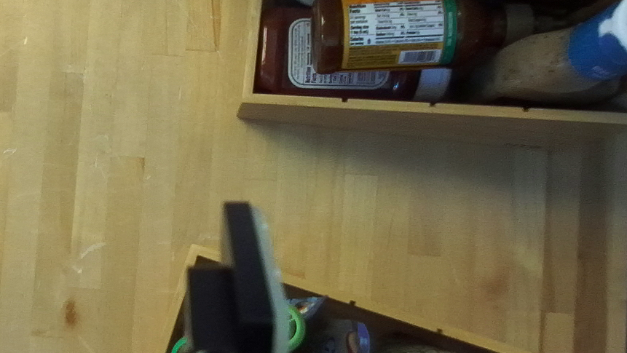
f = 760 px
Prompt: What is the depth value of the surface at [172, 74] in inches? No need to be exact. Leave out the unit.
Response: 25

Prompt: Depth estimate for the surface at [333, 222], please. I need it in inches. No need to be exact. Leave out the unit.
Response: 26

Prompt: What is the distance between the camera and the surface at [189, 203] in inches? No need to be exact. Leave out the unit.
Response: 25

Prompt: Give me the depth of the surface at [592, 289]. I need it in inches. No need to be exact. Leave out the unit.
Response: 27

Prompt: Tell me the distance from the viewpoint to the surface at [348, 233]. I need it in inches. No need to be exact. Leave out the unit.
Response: 26

